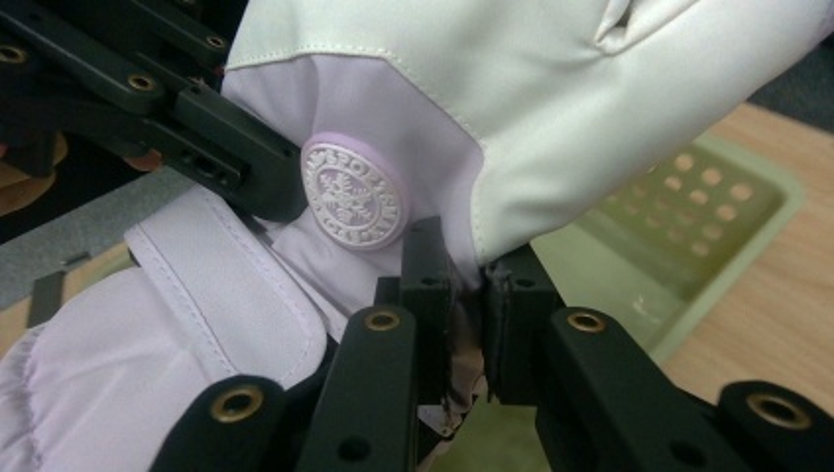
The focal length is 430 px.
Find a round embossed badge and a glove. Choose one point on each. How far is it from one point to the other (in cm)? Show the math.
Round embossed badge: at (355, 195), depth ≈ 9.1 cm
Glove: at (473, 113), depth ≈ 7.8 cm
Offset in the image plane ≈ 2.7 cm
Depth offset = 9.1 − 7.8 = 1.3 cm
Total distance = √(offset in the image plane² + depth offset²) = √(2.7² + 1.3²) = 3.0 cm
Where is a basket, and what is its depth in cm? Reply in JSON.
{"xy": [644, 260], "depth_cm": 27.9}
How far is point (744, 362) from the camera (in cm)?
23.3
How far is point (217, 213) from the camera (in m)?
0.123
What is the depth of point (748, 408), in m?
0.055
